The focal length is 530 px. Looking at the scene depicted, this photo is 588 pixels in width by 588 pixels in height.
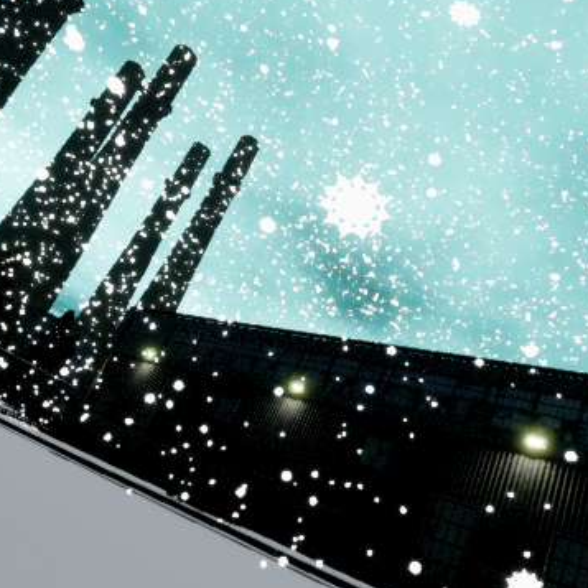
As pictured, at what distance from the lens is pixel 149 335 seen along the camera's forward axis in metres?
27.7

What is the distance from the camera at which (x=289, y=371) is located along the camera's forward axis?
70.6 ft

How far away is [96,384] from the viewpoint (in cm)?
2763

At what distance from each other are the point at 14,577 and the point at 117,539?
3.03m

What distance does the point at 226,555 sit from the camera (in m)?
8.76

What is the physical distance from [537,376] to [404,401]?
4449mm

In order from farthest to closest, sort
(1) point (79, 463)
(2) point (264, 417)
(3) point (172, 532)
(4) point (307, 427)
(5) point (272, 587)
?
(2) point (264, 417) > (4) point (307, 427) > (1) point (79, 463) > (3) point (172, 532) > (5) point (272, 587)

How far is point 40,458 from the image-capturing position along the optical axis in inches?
508

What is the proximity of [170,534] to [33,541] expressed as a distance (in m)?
5.04

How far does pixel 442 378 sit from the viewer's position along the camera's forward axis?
17763mm

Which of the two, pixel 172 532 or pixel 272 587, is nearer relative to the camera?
pixel 272 587

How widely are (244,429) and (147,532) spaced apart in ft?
45.1

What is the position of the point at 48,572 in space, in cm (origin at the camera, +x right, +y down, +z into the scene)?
(-150, 173, 315)

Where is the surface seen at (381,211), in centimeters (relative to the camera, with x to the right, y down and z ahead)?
(22, -20, 134)

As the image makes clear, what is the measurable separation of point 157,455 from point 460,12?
22757mm

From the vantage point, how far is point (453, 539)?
1455cm

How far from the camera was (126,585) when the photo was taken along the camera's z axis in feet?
11.8

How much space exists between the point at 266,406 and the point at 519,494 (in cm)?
1016

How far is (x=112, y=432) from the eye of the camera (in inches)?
977

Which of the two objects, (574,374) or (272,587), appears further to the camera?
(574,374)

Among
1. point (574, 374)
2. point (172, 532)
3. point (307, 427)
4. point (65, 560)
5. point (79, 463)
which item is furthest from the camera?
point (307, 427)

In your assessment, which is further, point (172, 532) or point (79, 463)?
point (79, 463)

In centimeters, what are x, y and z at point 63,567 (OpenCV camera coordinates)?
(-153, 184, 341)
